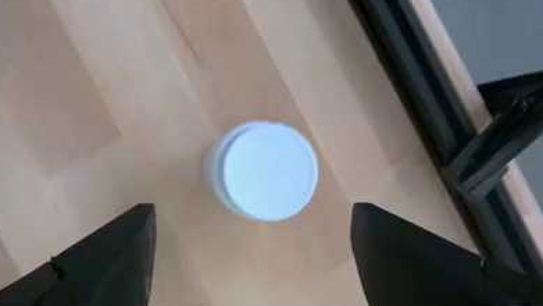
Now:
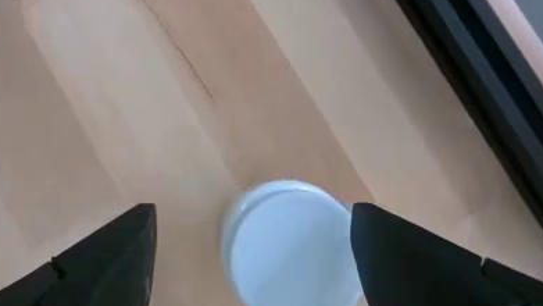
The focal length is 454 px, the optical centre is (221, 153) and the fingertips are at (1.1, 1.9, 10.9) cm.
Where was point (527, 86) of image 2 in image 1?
[436, 71]
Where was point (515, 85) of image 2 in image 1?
[428, 70]
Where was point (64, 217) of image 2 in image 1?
[74, 151]
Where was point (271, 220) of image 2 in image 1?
[255, 145]
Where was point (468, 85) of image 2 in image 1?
[395, 68]
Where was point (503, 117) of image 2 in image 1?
[418, 92]
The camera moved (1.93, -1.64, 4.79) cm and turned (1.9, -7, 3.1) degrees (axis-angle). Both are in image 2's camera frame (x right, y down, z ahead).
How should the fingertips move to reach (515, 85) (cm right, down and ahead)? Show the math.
Same point in image 1: (428, 70)
Lens distortion: small, but the point shifts too little to triangulate reliably
Depth ≈ 16.9 cm
Right of the camera ≈ 11.1 cm
Down from the camera ≈ -2.6 cm
Offset = (right, down, depth) − fingertips = (11.1, -2.6, 16.9) − (1.1, 1.9, 10.9) = (10.0, -4.5, 6.0) cm
Between the fingers? no
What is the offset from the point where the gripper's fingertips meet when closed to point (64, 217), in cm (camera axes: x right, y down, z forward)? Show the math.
Same point in image 1: (74, 151)
Lens distortion: small
With the camera's turn undone = (74, 151) rotated by (-1.9, 7, -3.1) degrees = (134, 172)
Disparity in x = 134 − 64 = 70 px
Pixels from centre = 134 − 221 = -87 px
Depth = (focal length × move right − pixels from centre × move ahead) ÷ disparity = (454 × 1.93 − (-87) × 4.79) ÷ 70 = (876.22 − (-416.73)) ÷ 70 = 1292.95 ÷ 70 = 18.5 cm
Right of the camera = (x − centre x) × depth ÷ focal length = (64 − 221) × 18.5 ÷ 454 = -6.4 cm
Down from the camera = (y − centre y) × depth ÷ focal length = (217 − 153) × 18.5 ÷ 454 = 2.6 cm
Offset = (right, down, depth) − fingertips = (-6.4, 2.6, 18.5) − (1.1, 1.9, 10.9) = (-7.5, 0.7, 7.6) cm
Between the fingers? no
